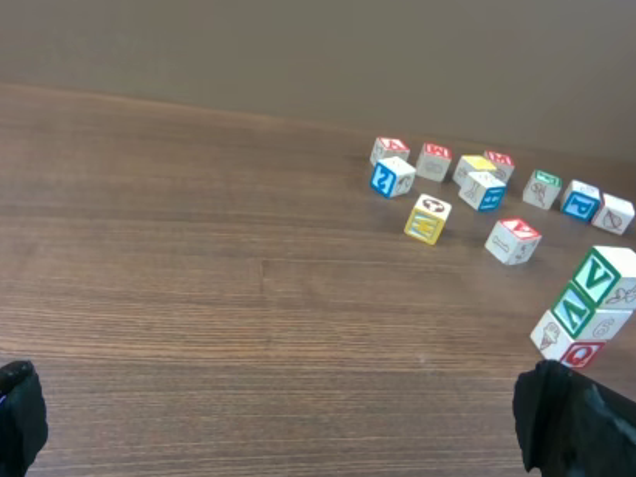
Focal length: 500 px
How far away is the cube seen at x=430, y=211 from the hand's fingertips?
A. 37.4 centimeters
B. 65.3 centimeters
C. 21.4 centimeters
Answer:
A.
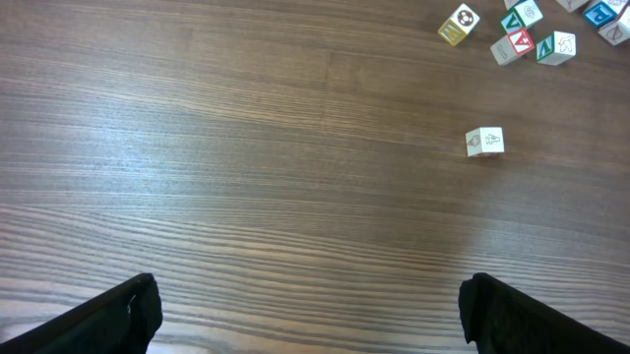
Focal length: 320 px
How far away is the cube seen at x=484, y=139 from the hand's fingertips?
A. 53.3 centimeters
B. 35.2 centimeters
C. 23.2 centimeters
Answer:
B.
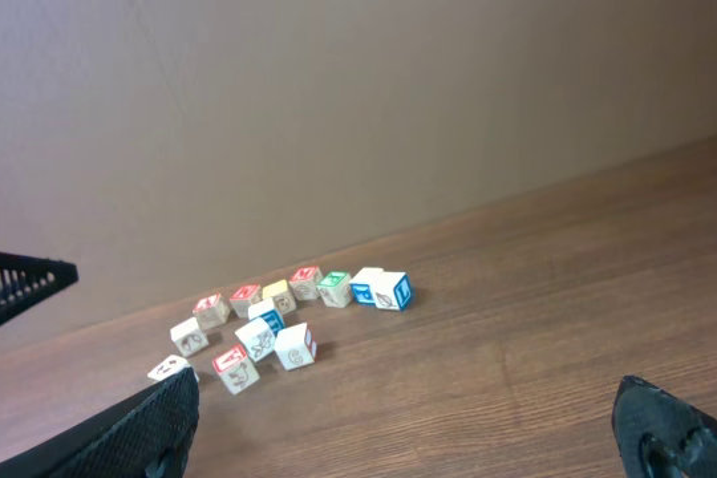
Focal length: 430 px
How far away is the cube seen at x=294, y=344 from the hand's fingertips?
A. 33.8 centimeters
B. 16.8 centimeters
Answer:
A.
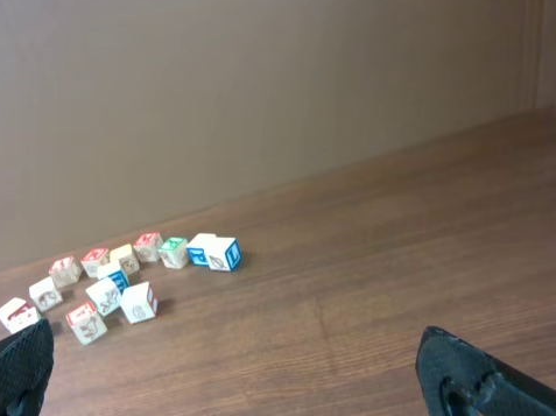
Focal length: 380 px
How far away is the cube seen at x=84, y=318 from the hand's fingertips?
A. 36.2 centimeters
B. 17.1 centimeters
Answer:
A.
